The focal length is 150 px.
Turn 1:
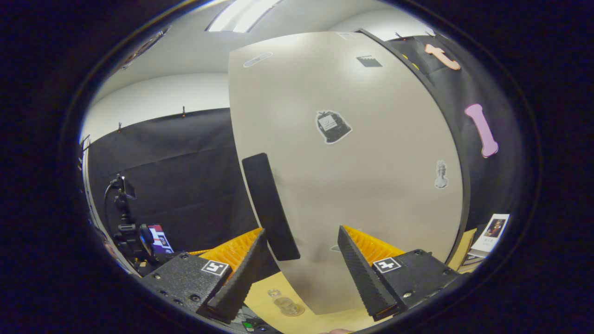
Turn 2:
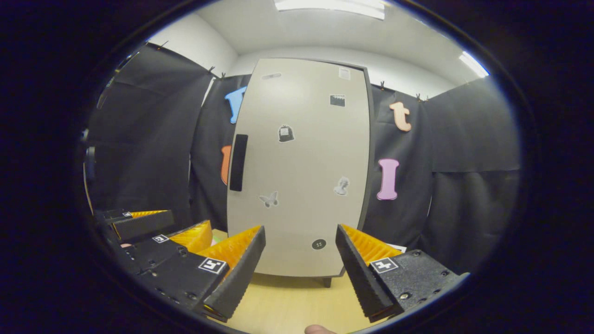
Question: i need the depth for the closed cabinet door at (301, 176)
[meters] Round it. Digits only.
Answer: 0.31

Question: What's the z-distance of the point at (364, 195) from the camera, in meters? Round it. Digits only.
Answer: 0.31

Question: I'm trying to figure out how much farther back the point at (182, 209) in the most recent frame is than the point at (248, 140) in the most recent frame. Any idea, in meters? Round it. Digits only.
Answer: 0.47

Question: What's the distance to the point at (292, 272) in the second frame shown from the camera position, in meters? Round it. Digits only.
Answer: 0.31

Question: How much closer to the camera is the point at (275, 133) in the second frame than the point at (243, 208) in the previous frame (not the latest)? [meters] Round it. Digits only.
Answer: 0.32

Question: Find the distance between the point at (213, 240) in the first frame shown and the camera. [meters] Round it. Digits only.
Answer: 0.49

